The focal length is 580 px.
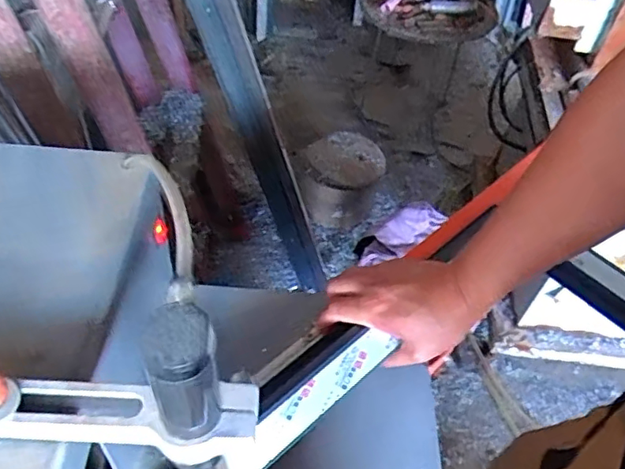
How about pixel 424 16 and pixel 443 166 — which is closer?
pixel 424 16

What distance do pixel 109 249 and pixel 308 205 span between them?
1270 millimetres

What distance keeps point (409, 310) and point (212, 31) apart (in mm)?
714

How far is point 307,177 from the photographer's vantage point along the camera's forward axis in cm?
167.7

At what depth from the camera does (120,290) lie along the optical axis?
44.6 centimetres

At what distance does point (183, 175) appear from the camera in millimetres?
1160

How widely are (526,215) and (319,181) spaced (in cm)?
121.3

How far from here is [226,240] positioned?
168.3cm

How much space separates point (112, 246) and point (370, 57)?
2127mm

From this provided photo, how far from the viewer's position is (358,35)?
8.442 ft

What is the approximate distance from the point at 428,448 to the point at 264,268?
1114mm

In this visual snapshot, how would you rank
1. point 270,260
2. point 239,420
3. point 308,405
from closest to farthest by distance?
point 239,420
point 308,405
point 270,260

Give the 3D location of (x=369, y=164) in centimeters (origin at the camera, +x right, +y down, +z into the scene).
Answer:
(16.9, -20.6, 171.0)

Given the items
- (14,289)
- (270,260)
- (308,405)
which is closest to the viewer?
(14,289)

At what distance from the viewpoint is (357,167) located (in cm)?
170.2

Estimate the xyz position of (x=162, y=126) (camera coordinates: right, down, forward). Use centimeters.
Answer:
(-33.1, -23.7, 127.3)

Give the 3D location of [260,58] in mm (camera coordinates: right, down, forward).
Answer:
(-218, -733, 2406)

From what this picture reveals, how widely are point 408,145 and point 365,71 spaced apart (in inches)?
17.27

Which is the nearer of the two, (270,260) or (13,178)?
(13,178)

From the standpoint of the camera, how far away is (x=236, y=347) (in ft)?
2.066

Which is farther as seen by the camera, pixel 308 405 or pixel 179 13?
pixel 179 13

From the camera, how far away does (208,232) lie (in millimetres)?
1636

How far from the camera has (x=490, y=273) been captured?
529mm
